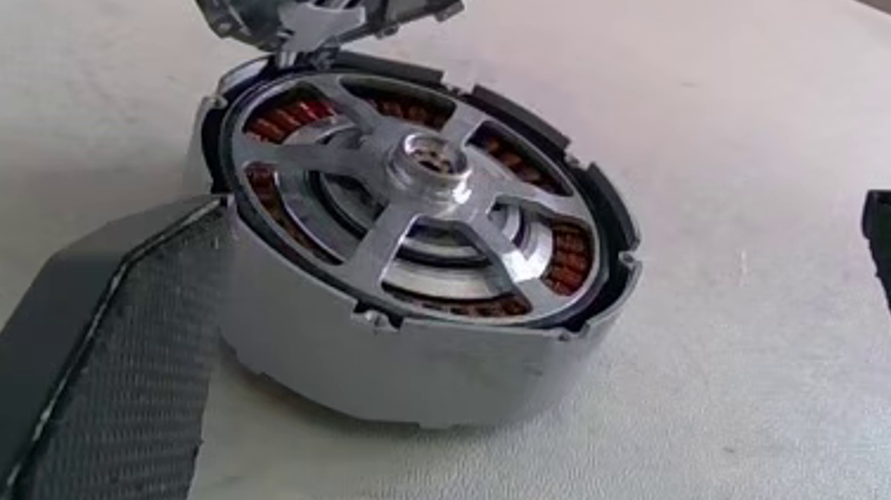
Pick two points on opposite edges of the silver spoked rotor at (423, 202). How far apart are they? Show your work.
Actual size ≈ 8.1 cm
Opposite edges: (228, 162), (603, 240)
Size in the image = √((603 - 228)² + (240 - 162)²) = 383 px
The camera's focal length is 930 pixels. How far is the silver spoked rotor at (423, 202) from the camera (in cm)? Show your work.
Depth = focal length × actual size / size in the image = 930 × 8.1 / 383 = 19.7 cm
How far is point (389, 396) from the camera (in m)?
0.166
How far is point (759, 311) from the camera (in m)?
0.257
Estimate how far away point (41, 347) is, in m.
0.066
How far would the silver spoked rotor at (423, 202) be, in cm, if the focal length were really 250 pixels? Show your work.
Depth = focal length × actual size / size in the image = 250 × 8.1 / 383 = 5.3 cm
